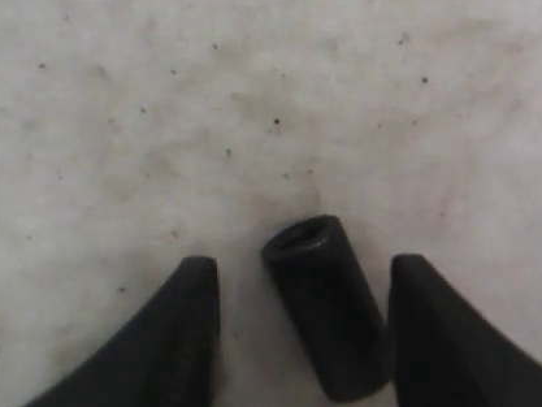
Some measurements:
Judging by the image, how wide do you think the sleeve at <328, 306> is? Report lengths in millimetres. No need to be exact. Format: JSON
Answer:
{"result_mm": 17}
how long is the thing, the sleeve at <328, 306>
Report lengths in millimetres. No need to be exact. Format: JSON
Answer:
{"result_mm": 37}
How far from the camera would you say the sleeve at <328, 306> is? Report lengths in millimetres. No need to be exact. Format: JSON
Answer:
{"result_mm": 126}
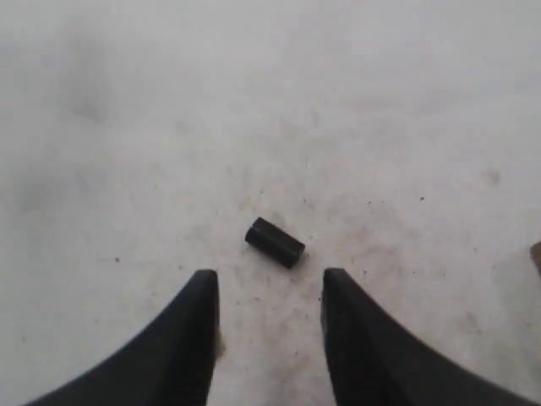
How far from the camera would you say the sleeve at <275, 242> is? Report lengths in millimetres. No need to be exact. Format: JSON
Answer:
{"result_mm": 260}
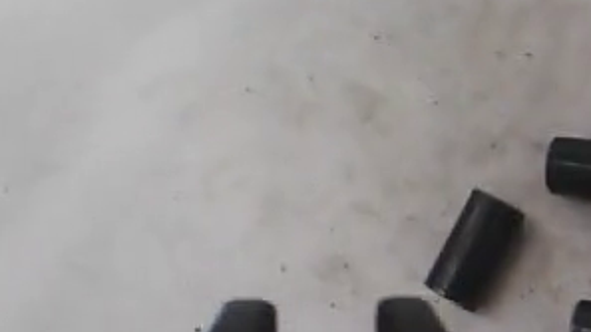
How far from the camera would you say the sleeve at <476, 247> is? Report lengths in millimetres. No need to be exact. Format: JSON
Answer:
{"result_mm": 296}
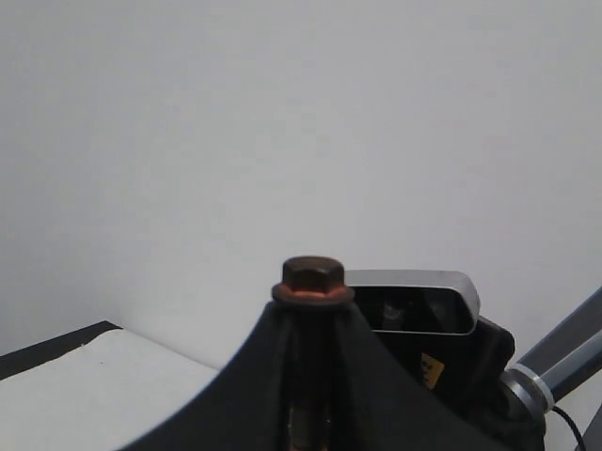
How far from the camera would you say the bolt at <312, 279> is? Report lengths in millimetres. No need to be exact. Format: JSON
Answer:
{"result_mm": 106}
